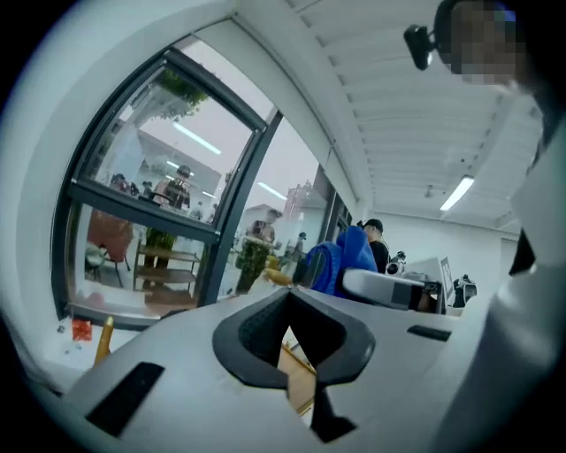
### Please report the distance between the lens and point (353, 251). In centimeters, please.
11.7 centimeters

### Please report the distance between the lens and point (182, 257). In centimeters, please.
68.4 centimeters

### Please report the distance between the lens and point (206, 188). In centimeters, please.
68.3 centimeters

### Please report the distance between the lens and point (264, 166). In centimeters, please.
96.7 centimeters

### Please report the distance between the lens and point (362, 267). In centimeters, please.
11.5 centimeters

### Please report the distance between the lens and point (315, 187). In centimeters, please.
159.3 centimeters

